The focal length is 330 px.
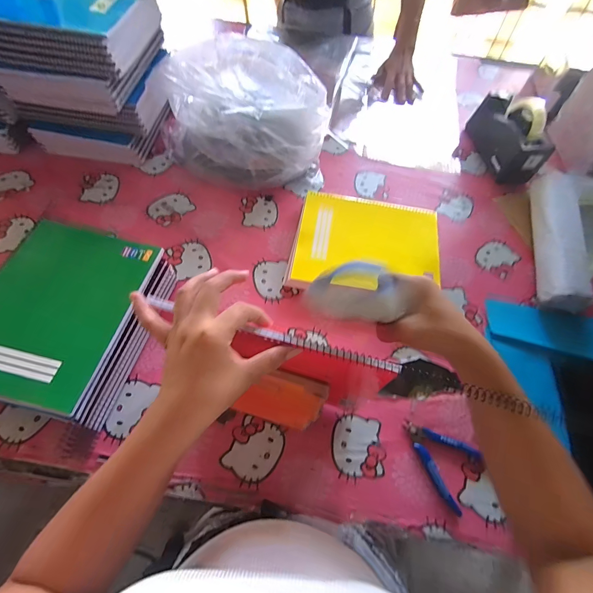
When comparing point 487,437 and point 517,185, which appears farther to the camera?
point 517,185

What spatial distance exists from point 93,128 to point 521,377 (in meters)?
0.90

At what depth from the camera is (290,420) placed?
18.37 inches

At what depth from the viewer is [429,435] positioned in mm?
465

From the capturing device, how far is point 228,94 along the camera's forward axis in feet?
1.89

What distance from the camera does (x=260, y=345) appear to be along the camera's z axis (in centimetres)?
30.5

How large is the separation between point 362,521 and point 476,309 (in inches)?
15.01

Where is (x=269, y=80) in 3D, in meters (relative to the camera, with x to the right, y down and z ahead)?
(-0.052, -0.415, 0.631)

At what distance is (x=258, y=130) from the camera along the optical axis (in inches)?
23.93

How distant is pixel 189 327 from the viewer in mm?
271

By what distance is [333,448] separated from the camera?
45.5 cm

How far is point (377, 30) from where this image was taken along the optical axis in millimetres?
1235

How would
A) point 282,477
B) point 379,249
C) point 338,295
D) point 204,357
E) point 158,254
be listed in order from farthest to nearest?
point 379,249 > point 158,254 > point 282,477 > point 338,295 > point 204,357

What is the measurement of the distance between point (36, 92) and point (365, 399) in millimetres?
785

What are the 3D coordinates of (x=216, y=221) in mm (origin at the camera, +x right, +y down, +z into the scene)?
(-154, -144, 635)

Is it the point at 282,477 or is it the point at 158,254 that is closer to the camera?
the point at 282,477

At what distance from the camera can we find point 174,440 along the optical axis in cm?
25.6

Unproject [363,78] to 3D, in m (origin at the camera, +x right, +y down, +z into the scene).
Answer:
(0.186, -0.601, 0.905)

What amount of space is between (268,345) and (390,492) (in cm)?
28.9

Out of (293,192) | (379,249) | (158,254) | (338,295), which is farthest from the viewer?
(293,192)

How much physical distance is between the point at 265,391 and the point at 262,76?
0.58m

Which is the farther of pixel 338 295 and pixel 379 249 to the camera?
pixel 379 249

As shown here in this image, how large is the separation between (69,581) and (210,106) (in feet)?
2.09
